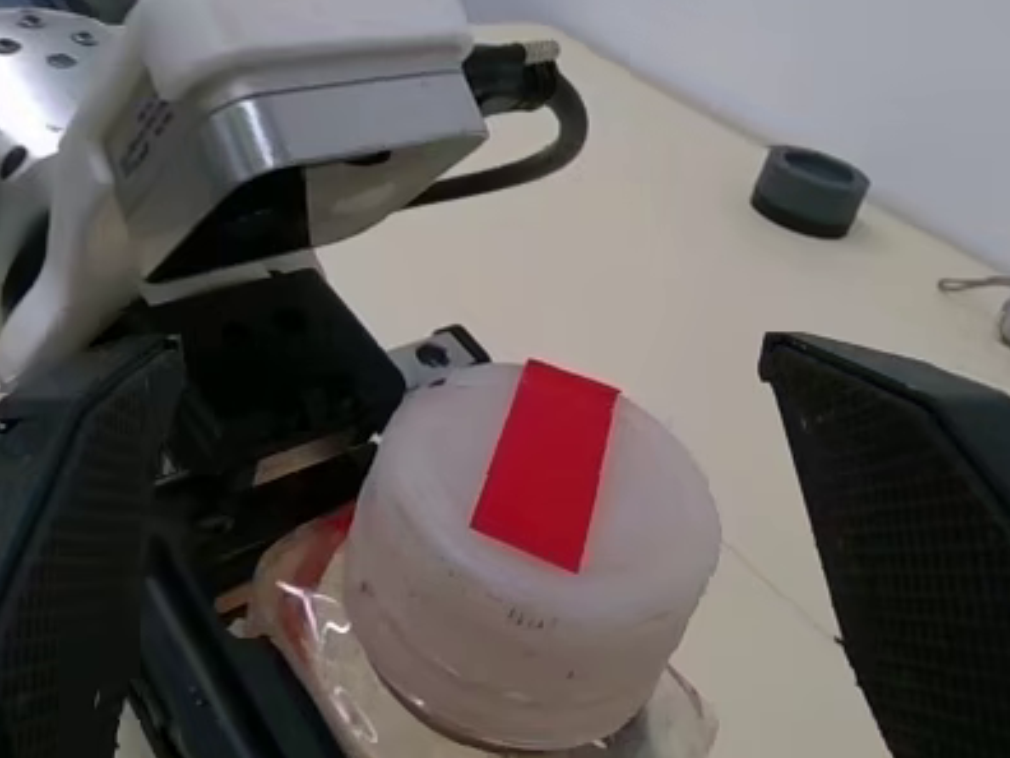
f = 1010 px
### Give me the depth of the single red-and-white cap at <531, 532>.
10.3 centimetres

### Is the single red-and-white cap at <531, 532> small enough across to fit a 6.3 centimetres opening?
yes

